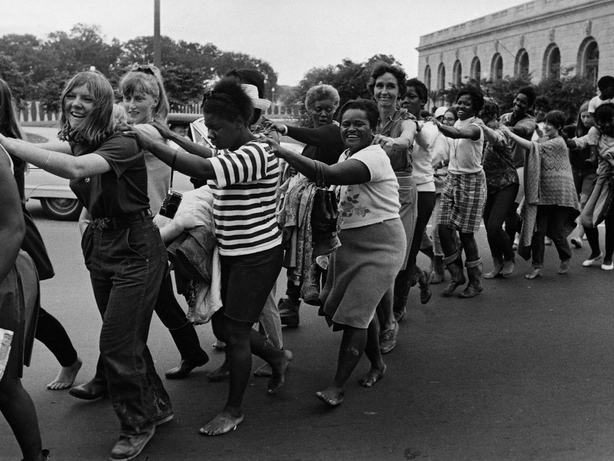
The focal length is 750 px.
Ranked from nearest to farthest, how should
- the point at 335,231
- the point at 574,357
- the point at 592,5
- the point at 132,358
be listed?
the point at 132,358, the point at 335,231, the point at 574,357, the point at 592,5

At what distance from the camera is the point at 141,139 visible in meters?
3.46

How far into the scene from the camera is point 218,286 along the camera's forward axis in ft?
13.0

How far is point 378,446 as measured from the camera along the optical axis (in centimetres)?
388

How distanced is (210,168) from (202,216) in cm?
65

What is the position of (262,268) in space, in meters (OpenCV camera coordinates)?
(-0.23, 0.20, 3.95)

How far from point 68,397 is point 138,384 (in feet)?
3.24

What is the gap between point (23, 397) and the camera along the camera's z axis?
3.31 metres

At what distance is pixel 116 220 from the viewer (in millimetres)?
3653

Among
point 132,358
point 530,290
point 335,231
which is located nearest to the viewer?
point 132,358

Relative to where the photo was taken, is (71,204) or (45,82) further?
(45,82)

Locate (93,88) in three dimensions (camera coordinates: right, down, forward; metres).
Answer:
(-1.04, -0.69, 3.63)

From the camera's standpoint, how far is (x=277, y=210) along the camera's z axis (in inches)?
183

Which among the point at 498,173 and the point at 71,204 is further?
the point at 71,204

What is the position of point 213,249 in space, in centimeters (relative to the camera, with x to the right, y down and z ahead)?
(-50, 10, 403)

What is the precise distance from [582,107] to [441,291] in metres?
5.31

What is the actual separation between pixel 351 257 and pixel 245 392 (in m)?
1.07

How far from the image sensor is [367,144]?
177 inches

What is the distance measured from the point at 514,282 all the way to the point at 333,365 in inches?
132

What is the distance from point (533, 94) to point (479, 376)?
168 inches

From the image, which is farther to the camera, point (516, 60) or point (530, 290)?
point (516, 60)

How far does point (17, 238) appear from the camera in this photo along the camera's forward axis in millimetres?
3182

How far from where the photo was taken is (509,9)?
49237 millimetres
